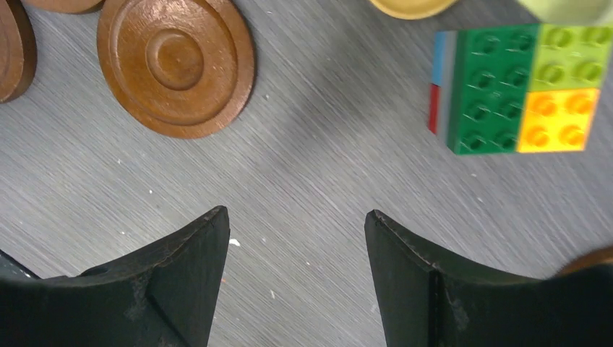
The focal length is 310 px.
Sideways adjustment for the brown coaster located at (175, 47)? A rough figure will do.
left 8 centimetres
